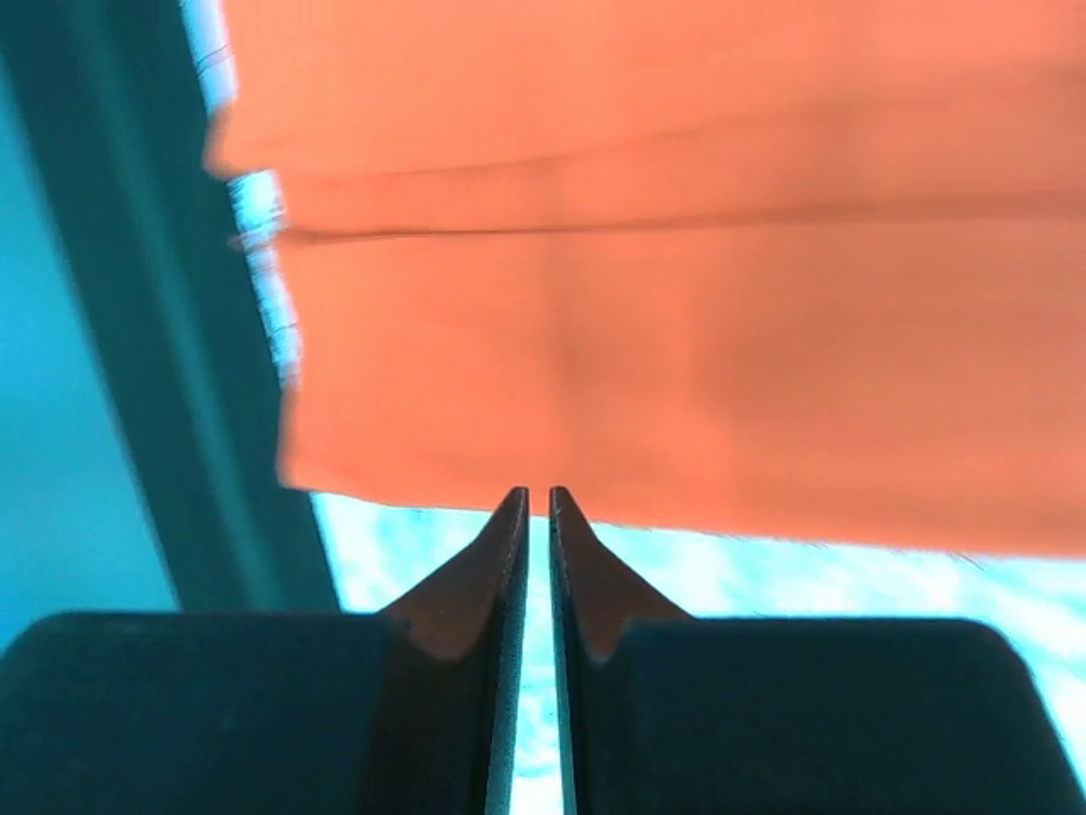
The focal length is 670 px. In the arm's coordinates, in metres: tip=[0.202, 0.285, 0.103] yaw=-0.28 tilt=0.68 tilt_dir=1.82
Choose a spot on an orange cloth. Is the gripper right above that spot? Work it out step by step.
Orange cloth: at (703, 264)
Spot straight below the gripper: (639, 397)
Offset right in the image: about 0.018 m
Offset up in the image: about 0.046 m
Image right, in the arm's axes = (cos(yaw), sin(yaw)) = (cos(-0.28), sin(-0.28)) = (0.961, -0.276)
Image up, in the arm's axes = (-sin(yaw), cos(yaw)) = (0.276, 0.961)
Move = offset right * image right + offset up * image up = 0.018 * (0.961, -0.276) + 0.046 * (0.276, 0.961) = (0.030, 0.039) m
Target = tip + move = (0.202, 0.285) + (0.030, 0.039) = (0.232, 0.324) m
Length of the move = sqrt(0.030^2 + 0.039^2) = 0.049 m
Lined up (within 0.02 m)? 0.049 >= 0.02, so no
